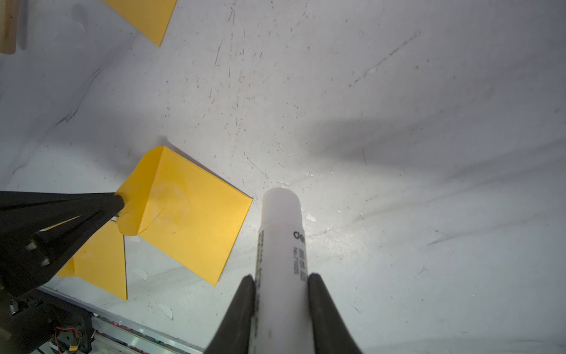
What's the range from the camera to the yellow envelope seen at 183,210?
225 millimetres

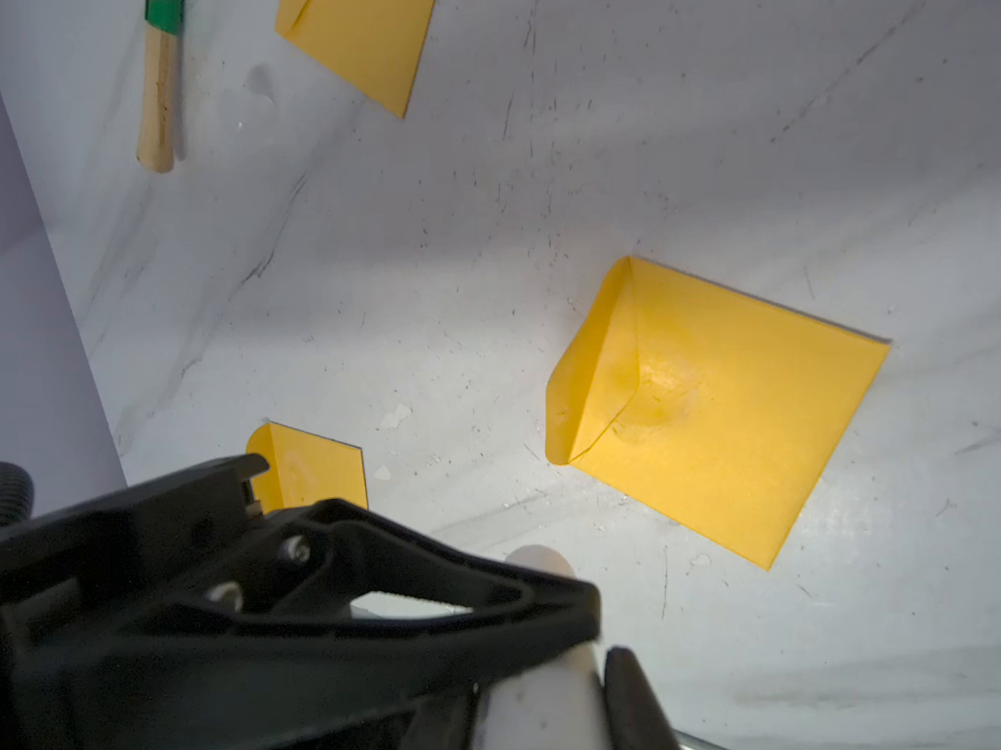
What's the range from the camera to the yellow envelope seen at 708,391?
224 millimetres

